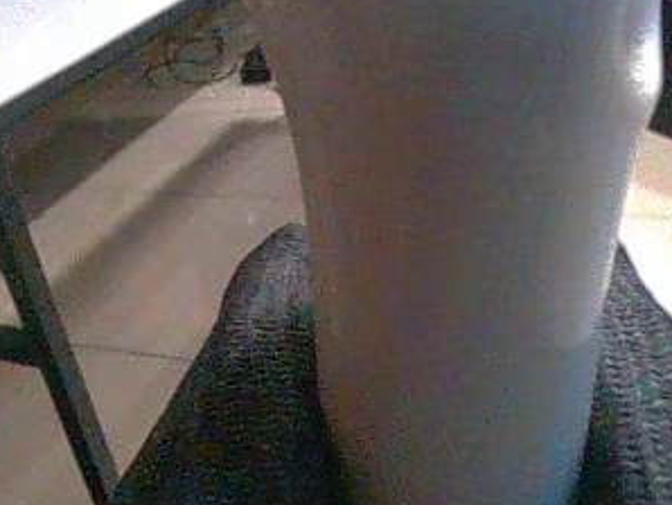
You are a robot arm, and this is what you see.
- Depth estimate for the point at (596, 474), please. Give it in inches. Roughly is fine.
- 3 inches
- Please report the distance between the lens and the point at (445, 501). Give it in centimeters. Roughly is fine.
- 6 centimeters
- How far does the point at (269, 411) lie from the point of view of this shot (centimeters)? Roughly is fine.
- 7 centimeters
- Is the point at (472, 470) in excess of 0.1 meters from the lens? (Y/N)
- N
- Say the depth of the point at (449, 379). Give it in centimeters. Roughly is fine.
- 6 centimeters
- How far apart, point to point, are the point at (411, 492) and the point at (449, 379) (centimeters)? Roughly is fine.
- 1 centimeter
